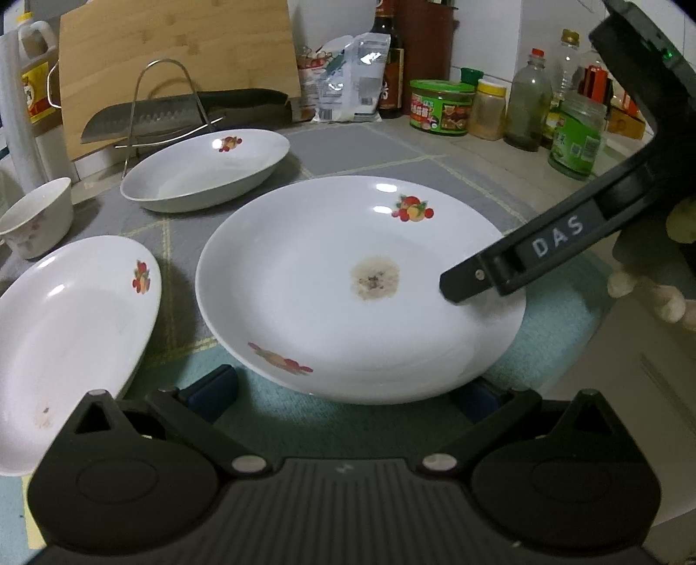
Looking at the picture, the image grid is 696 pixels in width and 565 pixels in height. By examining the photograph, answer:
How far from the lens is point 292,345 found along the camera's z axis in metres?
0.158

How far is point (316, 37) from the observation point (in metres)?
0.443

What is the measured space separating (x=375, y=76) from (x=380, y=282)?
0.399m

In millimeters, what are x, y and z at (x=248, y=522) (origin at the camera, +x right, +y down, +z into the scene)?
(-16, 39, 42)

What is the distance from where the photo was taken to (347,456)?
0.123 metres

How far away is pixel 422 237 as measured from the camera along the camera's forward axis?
0.221 meters

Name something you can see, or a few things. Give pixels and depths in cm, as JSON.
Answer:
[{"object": "stained plate", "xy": [361, 287], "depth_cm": 19.0}, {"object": "oval dish", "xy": [204, 170], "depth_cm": 32.6}]

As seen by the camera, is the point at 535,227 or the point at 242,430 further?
the point at 242,430

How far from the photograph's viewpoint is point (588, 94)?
1.251 ft

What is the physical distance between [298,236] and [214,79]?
1.063 ft

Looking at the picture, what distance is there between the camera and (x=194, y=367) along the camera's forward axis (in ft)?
0.503

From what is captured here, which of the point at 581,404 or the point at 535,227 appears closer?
the point at 581,404

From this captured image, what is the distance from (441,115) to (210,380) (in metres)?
0.461

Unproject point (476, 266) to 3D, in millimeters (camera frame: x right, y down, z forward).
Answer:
(64, -12, 148)

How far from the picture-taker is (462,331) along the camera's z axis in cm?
16.3

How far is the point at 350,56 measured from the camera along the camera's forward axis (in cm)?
40.2

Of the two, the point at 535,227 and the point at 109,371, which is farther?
the point at 109,371

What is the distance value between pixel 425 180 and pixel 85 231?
0.359 meters
